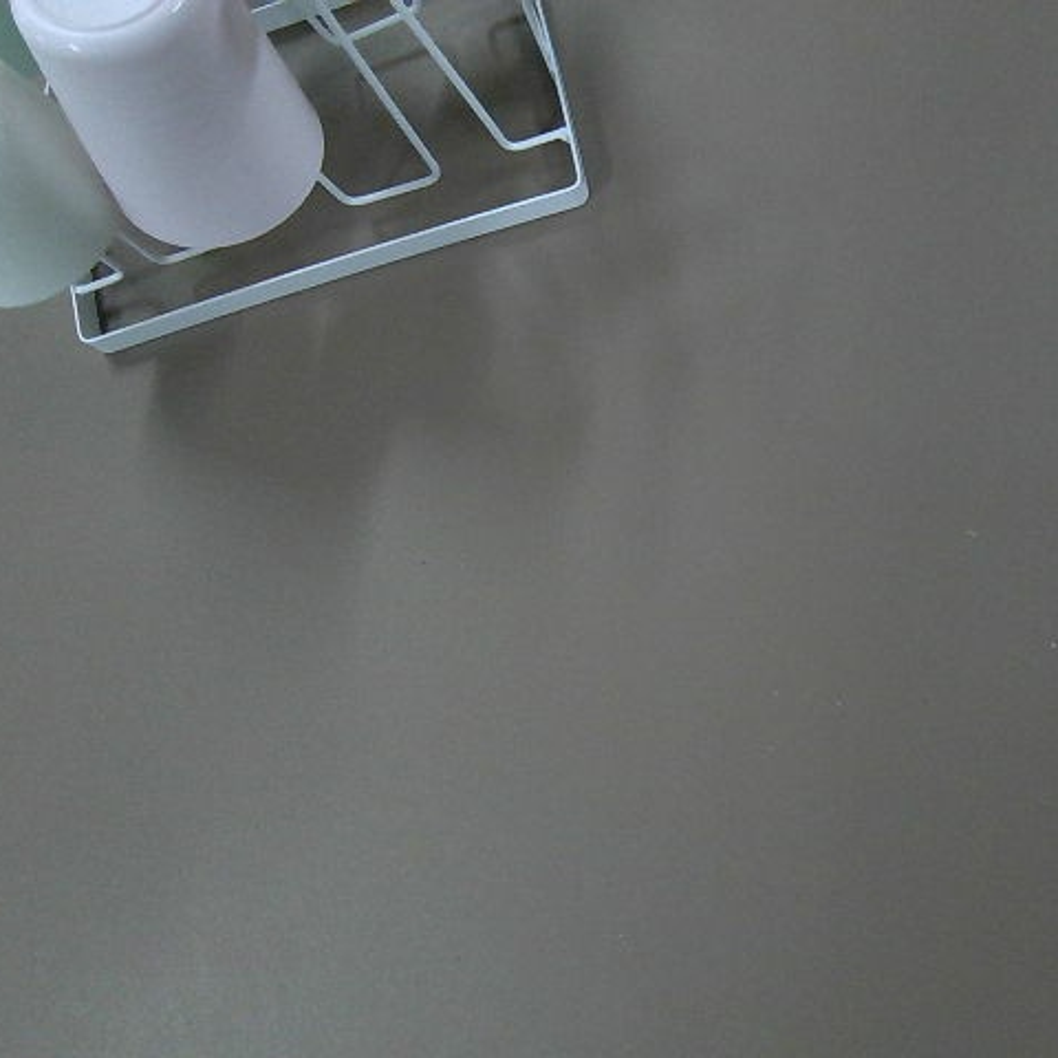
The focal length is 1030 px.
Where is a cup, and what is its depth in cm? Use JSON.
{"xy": [197, 122], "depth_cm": 31.2}
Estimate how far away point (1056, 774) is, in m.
0.366
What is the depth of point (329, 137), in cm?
44.9
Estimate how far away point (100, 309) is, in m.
0.455
